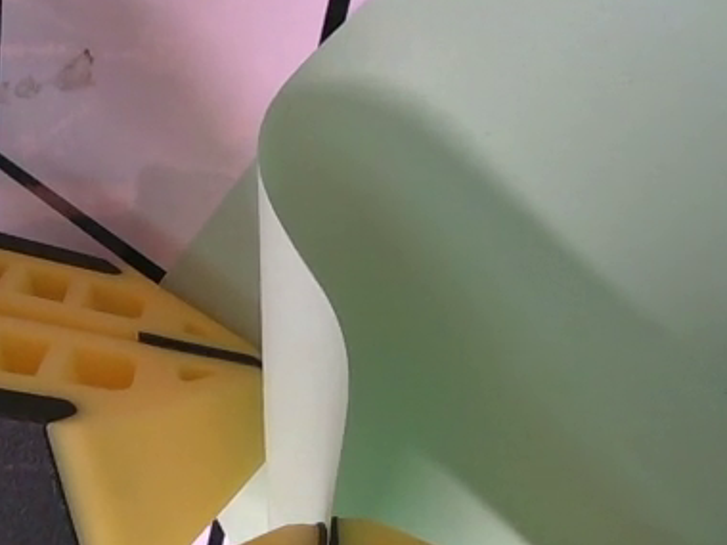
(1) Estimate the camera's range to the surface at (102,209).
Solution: about 15.4 centimetres
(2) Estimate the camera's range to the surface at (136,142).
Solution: about 14.3 centimetres
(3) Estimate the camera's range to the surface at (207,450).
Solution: about 11.1 centimetres
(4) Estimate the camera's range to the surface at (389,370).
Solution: about 11.2 centimetres
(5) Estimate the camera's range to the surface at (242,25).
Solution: about 12.1 centimetres
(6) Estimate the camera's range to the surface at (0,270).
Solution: about 12.6 centimetres
